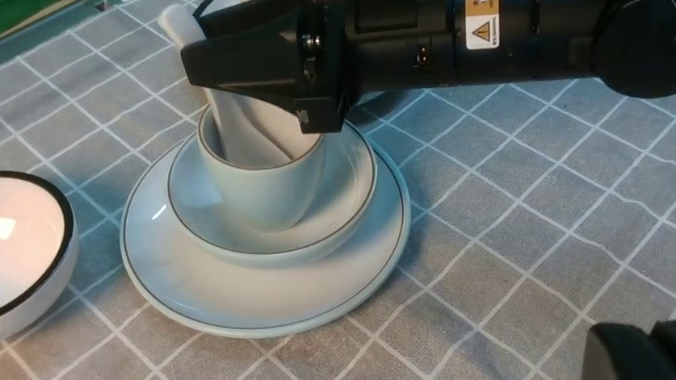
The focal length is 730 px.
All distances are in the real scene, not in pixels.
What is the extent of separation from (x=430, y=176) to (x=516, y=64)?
15.9cm

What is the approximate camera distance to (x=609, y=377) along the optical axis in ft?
0.332

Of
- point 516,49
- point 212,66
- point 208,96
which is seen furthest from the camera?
point 208,96

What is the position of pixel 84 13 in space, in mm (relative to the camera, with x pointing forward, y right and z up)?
(642, -220, 154)

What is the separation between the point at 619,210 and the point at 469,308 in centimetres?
12.9

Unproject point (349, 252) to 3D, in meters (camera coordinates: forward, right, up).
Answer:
(0.447, 0.007, -0.038)

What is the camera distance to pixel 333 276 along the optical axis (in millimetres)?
436

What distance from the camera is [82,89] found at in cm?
57.4

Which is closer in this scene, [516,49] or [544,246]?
[516,49]

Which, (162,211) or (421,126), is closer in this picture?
(162,211)

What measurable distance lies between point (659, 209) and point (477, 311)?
149 mm

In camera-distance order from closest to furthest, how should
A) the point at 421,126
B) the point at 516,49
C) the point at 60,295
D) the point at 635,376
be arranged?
the point at 635,376 < the point at 516,49 < the point at 60,295 < the point at 421,126

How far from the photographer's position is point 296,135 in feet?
1.388

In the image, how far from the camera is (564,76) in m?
0.358

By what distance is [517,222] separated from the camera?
1.548 ft

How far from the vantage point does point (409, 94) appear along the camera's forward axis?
1.838ft

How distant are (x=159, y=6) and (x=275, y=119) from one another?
0.923ft

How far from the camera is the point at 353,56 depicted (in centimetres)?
35.8

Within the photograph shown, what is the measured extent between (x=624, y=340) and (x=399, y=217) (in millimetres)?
351

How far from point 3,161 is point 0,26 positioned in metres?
0.160

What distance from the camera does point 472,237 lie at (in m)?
0.462

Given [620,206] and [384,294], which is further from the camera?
[620,206]

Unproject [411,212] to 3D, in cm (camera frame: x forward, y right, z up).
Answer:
(47.8, 4.8, -1.5)
